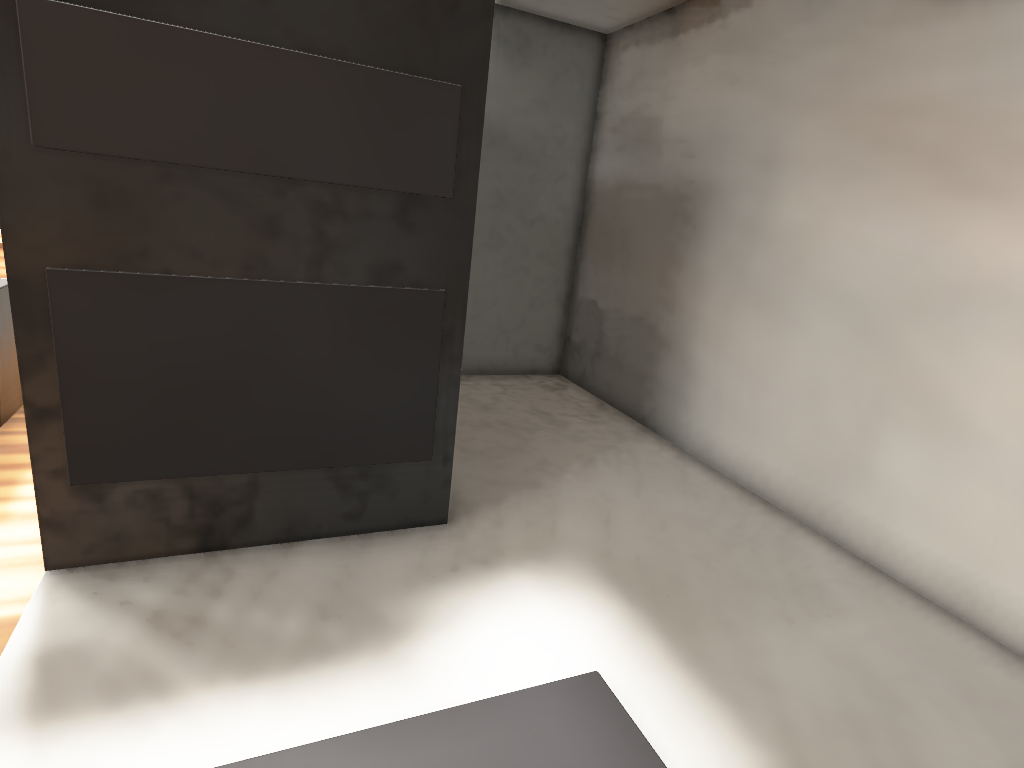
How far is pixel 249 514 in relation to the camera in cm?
45.9

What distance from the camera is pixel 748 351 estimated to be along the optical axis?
68.3 cm

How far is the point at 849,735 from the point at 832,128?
1.754 feet

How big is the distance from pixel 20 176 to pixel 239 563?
11.47 inches

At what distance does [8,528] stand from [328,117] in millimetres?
459

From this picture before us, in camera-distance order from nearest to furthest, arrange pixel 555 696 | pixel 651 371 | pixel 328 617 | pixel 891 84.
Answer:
pixel 555 696
pixel 328 617
pixel 891 84
pixel 651 371

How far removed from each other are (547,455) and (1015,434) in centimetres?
44.0

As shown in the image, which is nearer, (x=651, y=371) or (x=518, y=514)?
(x=518, y=514)

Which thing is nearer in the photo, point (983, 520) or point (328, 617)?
point (328, 617)

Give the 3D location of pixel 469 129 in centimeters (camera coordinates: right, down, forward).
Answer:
(-3.2, -19.2, 43.7)

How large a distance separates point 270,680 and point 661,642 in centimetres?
25.9

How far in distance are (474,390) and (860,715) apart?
67.0 cm

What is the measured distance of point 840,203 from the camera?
22.62 inches

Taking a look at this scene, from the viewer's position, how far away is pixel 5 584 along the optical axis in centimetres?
44.5

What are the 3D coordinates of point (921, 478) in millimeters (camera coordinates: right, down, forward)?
(359, 83, 508)

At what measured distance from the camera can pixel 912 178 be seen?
512 mm

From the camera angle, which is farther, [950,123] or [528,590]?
[950,123]

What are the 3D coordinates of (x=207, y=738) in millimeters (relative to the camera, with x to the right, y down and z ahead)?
(-159, 185, 303)

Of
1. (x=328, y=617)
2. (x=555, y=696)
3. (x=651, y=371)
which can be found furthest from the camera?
(x=651, y=371)

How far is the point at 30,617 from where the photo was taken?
36.9 cm

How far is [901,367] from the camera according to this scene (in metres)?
0.52

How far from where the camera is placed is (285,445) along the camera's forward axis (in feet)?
1.49

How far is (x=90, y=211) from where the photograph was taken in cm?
36.1
